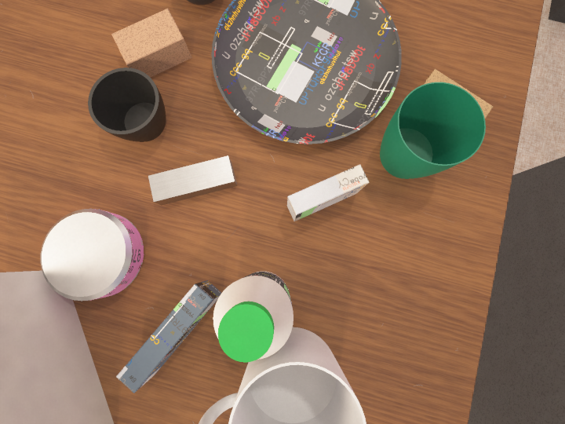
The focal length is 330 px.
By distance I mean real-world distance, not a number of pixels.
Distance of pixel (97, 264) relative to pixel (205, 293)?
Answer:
approximately 0.11 m
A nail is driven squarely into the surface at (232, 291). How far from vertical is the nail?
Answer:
approximately 65 degrees
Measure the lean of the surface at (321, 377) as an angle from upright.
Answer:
approximately 90 degrees
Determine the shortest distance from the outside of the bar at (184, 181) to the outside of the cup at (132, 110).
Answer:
approximately 0.04 m
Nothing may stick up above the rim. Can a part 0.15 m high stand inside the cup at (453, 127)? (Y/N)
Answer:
N
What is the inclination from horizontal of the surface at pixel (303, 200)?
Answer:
approximately 0 degrees
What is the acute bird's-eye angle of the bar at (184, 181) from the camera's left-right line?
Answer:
approximately 15 degrees
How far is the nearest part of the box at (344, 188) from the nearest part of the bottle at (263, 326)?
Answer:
approximately 0.06 m
